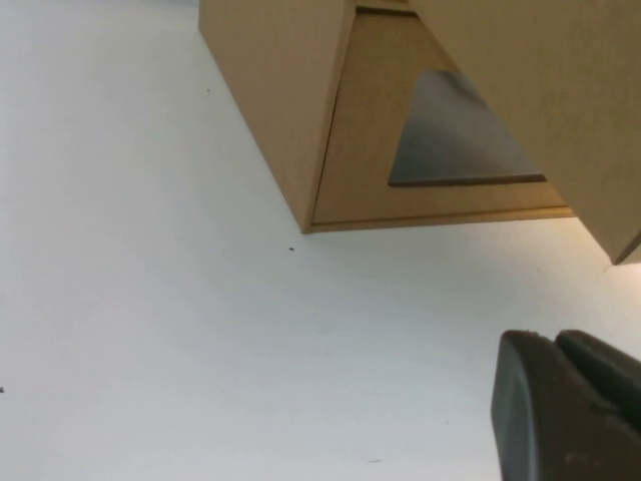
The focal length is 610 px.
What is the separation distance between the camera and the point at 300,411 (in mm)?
253

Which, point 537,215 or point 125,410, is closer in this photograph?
point 125,410

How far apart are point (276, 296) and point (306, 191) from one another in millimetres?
63

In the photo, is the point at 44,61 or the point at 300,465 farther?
the point at 44,61

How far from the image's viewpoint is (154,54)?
0.473 meters

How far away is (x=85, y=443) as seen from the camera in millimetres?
221

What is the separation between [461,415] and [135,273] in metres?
0.165

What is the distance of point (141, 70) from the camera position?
1.477 feet

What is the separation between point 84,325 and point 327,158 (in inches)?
5.53

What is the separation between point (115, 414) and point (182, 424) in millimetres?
25

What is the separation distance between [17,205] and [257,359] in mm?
154

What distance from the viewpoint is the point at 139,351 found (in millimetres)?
262

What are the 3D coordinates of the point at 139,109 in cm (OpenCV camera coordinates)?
(-12.1, -9.0, 40.7)

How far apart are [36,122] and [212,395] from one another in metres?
0.226

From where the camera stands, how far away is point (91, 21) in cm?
50.0

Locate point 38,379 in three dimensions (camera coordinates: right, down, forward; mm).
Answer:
(-111, 52, 240)

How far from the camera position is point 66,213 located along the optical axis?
31.7 centimetres

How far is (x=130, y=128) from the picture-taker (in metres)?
0.386

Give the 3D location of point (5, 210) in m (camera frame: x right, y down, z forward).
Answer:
(-0.161, -0.018, 0.312)

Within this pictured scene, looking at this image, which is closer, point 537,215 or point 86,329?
point 86,329

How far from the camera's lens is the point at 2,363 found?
0.241m
